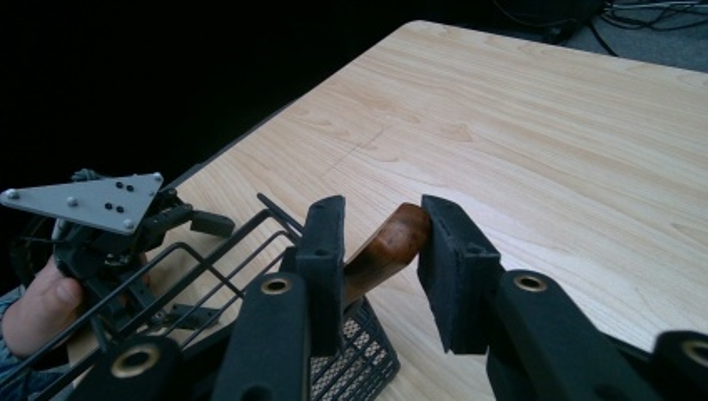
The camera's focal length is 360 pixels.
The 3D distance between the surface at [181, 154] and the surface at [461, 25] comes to 1257 mm.
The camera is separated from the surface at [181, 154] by 1319 mm.
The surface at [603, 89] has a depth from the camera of 359 mm.
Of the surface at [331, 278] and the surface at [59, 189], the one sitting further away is the surface at [59, 189].
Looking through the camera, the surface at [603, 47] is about 1392 mm away.
